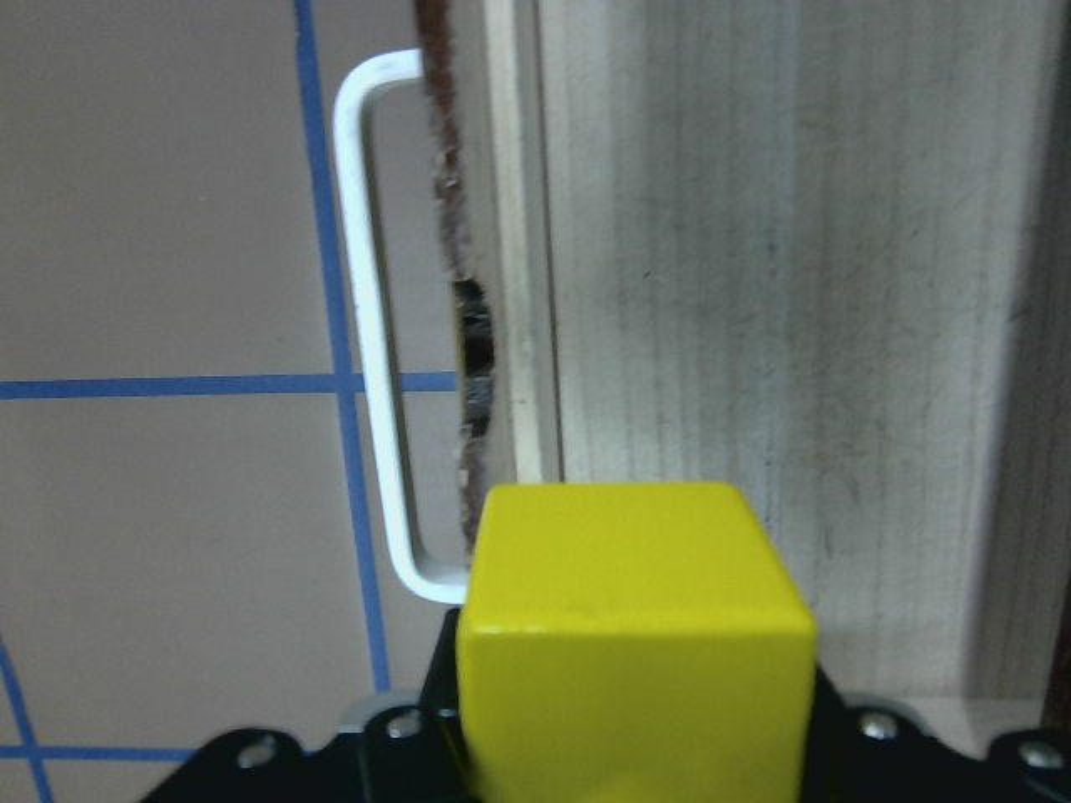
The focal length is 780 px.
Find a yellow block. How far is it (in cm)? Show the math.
Pixel: (638, 634)
Edges: (459, 643), (815, 643)
Size in pixels = 815 - 459 = 356 px
Real size: about 5.0 cm
Depth = focal length * real size / size in pixels = 780 * 5.0 / 356 = 11.0 cm
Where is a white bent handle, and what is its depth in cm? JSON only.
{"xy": [425, 581], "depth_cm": 26.7}
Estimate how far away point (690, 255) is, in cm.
26.0
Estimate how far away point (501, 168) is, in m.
0.220
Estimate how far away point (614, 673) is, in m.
0.109
